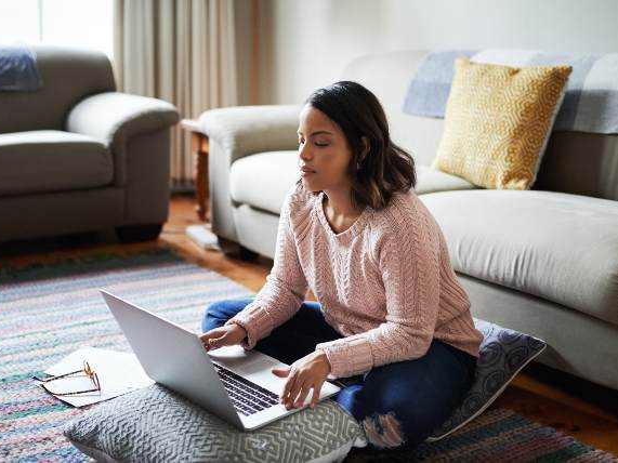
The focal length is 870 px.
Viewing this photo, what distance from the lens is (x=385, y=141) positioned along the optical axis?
1.69m

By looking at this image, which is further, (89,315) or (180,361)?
(89,315)

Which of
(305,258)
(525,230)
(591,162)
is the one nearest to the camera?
(305,258)

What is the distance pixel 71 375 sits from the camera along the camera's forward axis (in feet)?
7.14

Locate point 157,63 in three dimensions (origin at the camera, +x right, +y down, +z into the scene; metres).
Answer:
(-0.81, -0.90, 4.62)

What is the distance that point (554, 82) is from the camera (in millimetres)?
2709

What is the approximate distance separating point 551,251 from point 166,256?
6.00 ft

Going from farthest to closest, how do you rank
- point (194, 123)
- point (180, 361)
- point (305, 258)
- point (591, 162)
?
point (194, 123) > point (591, 162) > point (305, 258) > point (180, 361)

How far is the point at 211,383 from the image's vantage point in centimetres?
144

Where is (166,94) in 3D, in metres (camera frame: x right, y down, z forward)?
(-0.76, -0.73, 4.60)

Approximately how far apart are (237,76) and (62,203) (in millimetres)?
1775

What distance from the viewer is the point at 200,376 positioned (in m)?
1.46

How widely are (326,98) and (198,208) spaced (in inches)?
102

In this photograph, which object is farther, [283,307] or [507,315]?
[507,315]

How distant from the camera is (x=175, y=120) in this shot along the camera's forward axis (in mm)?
3600

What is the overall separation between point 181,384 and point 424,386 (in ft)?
1.49

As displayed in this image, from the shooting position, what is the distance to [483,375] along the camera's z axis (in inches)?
73.3

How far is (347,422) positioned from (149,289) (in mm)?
1620

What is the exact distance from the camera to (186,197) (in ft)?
15.7

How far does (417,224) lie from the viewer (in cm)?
165

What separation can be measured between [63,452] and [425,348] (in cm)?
79

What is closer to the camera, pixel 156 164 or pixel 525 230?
pixel 525 230

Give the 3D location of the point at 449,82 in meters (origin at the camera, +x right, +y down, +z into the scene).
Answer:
(0.50, -0.53, 3.12)
